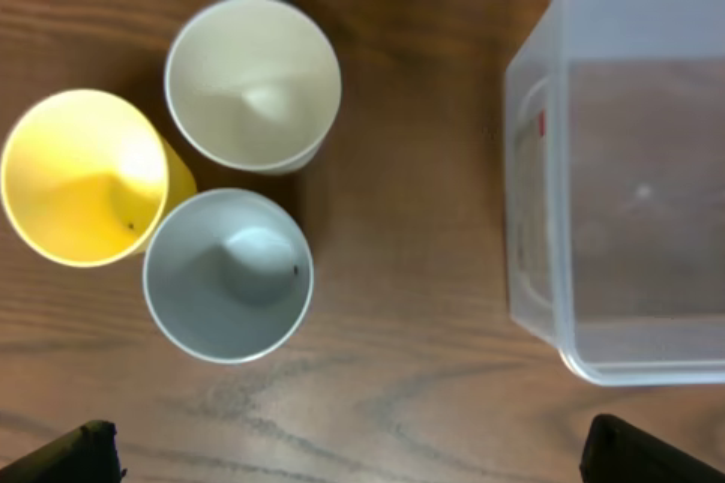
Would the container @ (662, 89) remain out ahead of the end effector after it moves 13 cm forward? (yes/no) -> yes
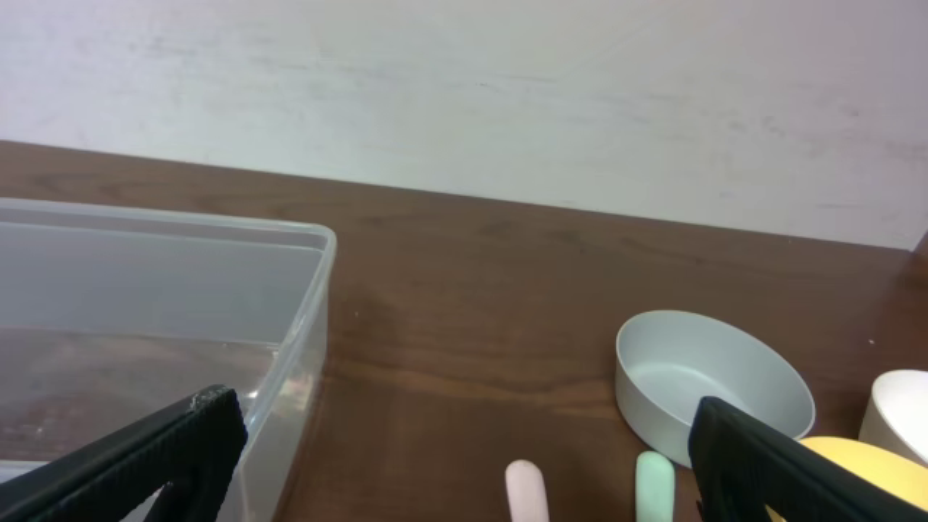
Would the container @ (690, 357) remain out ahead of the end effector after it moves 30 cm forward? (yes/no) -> no
